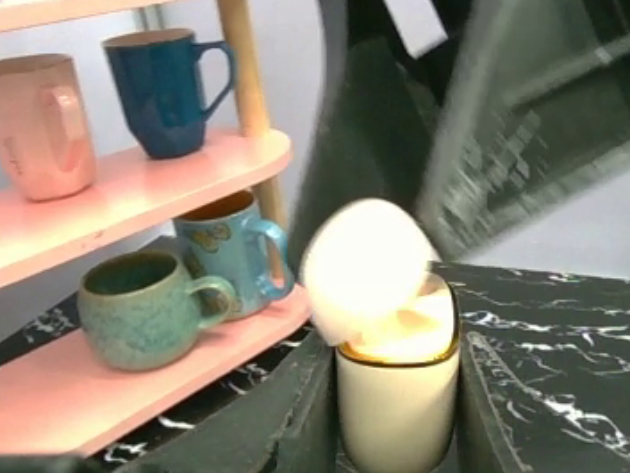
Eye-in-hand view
the spot at pixel <627, 65> camera range = 16.1cm
distance from camera to the spot at pixel <45, 229> = 57.3cm
lens-to-spot at pixel <579, 9> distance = 15.8cm
the spot at pixel <61, 49>–the spot at pixel <627, 65> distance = 81.9cm
depth of the spot at pixel <457, 122> = 14.3cm
depth separation the spot at pixel <582, 4> to the spot at pixel <61, 49> = 71.0cm
the spot at pixel <106, 106> distance from viewpoint = 92.6cm
